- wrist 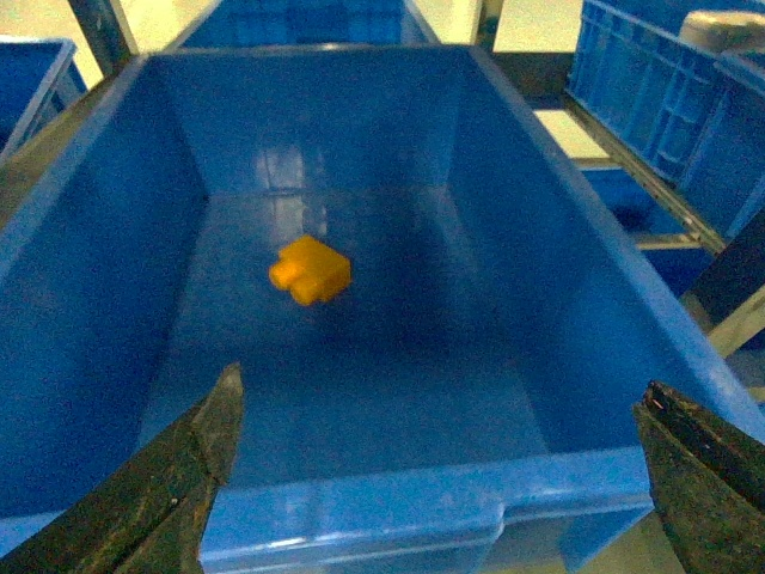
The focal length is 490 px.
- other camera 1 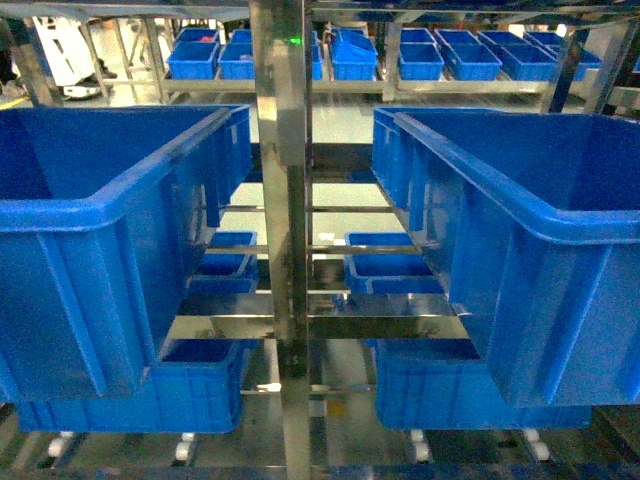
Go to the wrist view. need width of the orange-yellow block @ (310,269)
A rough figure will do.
7 cm
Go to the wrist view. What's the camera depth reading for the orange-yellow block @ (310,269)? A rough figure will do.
45 cm
